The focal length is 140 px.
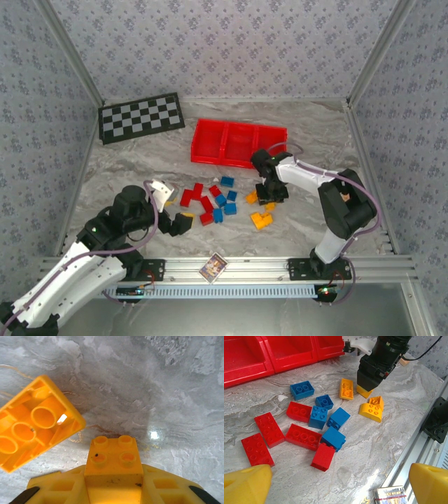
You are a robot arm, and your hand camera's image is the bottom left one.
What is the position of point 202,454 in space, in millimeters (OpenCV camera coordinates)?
(73, 27, 109)

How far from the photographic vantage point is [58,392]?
0.069 metres

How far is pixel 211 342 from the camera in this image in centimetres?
7.3

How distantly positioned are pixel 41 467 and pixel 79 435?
0.049 meters

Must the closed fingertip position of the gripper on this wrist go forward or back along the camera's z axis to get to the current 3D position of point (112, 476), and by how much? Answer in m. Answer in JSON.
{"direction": "back", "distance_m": 0.020}

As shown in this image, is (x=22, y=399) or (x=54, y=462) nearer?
(x=22, y=399)

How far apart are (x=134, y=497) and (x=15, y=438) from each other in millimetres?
77

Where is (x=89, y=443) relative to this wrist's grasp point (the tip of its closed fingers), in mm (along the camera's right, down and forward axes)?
(-19, -18, 11)

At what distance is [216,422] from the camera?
0.314 feet

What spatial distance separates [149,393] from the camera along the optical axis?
86mm

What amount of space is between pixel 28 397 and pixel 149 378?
7.0 cm

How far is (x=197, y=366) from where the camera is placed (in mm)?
78

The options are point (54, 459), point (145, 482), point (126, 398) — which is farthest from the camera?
point (54, 459)

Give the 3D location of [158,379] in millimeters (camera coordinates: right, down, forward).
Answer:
(28, -24, 82)

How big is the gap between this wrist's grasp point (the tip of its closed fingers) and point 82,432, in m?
0.035

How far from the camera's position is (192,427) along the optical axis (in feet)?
0.321

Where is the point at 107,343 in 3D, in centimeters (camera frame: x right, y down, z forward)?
(-0.3, -4.1, 7.3)

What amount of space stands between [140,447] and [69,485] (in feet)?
0.190

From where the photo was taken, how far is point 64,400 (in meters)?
0.068

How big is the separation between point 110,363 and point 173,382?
0.040m

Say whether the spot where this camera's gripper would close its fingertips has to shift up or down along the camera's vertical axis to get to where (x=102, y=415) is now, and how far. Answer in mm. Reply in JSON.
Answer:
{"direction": "up", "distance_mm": 39}

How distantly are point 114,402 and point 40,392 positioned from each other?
0.044 m

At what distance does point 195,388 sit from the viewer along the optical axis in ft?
0.276

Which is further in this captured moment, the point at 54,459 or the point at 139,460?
the point at 54,459

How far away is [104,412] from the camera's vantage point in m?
0.092

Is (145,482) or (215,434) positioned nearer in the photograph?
(145,482)

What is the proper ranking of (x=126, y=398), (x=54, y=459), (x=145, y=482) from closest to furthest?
(x=145, y=482) < (x=126, y=398) < (x=54, y=459)
